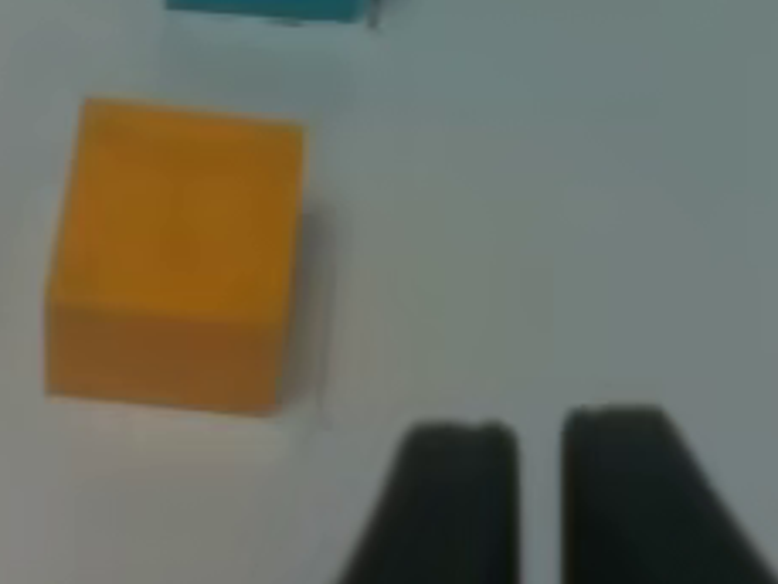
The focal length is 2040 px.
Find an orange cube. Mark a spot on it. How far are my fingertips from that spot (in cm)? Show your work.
Where the fingertips would meet: pixel (517, 534), depth ≈ 12.0 cm
Orange cube: pixel (168, 286), depth ≈ 34.6 cm
Forward = object depth - fingertip depth = 34.6 - 12.0 = 22.6 cm
Right of the fingertips ≈ -5.0 cm
Down from the fingertips ≈ 1.6 cm
Straight-line distance = √(forward² + right² + down²) = √(22.6² + (-5.0)² + 1.6²) = 23.2 cm
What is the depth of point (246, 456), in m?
0.369
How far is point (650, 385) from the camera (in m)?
0.388
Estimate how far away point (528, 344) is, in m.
0.390
